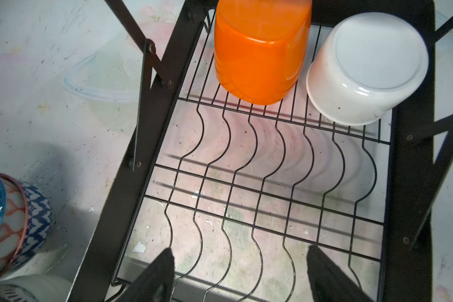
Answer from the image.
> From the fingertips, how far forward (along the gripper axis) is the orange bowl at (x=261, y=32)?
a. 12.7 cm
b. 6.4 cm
a
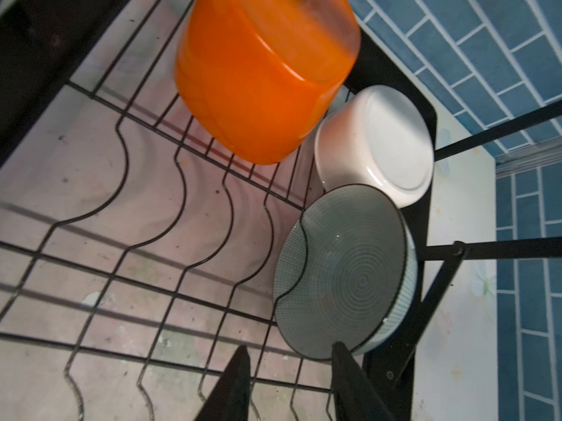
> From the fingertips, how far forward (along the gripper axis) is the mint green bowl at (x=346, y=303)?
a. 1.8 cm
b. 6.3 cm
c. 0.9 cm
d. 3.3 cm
b
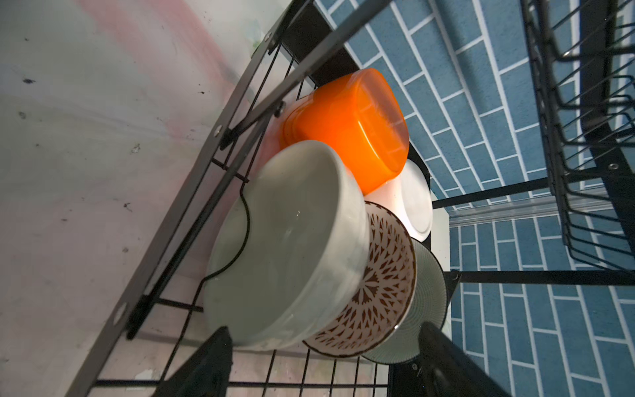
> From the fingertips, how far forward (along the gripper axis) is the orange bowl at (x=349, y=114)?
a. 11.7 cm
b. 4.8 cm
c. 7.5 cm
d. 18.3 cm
a
